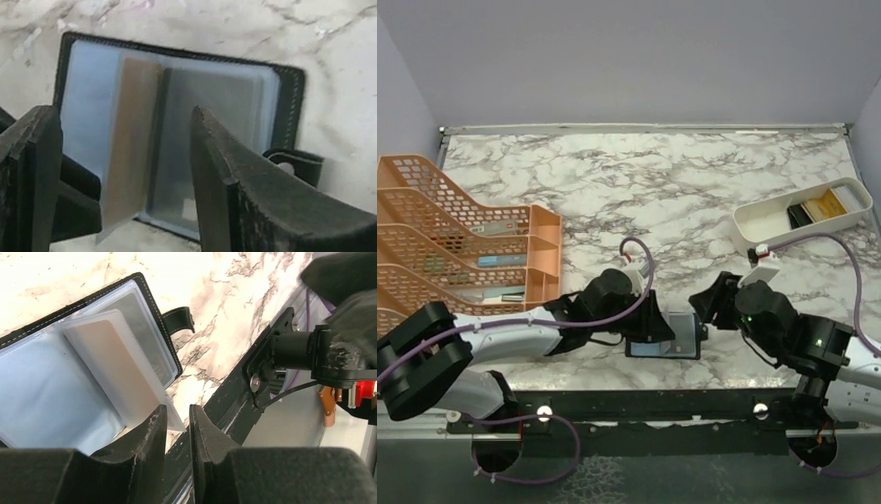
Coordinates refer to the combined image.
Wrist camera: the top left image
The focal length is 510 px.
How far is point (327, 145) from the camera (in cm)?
25.1
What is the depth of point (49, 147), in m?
0.139
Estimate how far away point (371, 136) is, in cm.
24.1
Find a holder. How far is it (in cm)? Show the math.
Pixel: (116, 122)
Opposite edges: (158, 225), (185, 50)
Size in the image = sqrt((185 - 158)**2 + (225 - 50)**2) = 177 px
Actual size ~ 10.0 cm
Depth = focal length * actual size / size in the image = 510 * 10.0 / 177 = 28.8 cm
